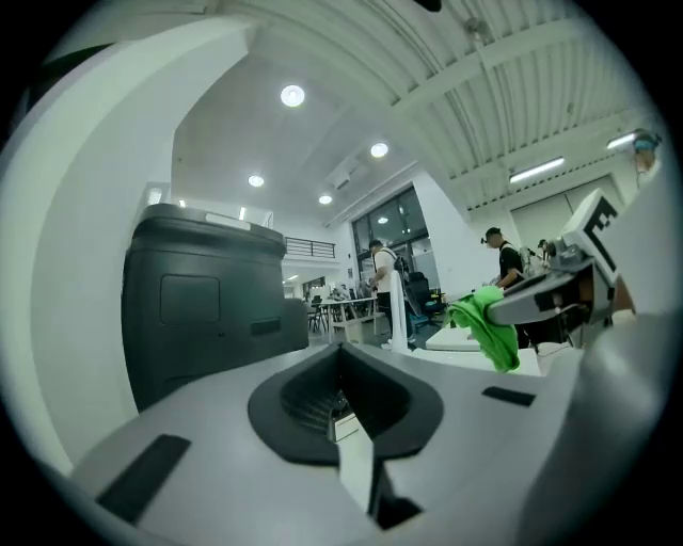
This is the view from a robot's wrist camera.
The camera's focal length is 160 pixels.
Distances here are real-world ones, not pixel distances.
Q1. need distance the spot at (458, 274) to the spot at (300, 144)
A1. About 524 cm

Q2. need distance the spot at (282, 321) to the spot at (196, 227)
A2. About 40 cm

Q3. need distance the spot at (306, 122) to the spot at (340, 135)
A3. About 94 cm

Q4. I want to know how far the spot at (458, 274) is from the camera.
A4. About 345 cm

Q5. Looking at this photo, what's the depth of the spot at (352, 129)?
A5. About 325 cm

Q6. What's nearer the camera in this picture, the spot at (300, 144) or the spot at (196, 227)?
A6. The spot at (196, 227)

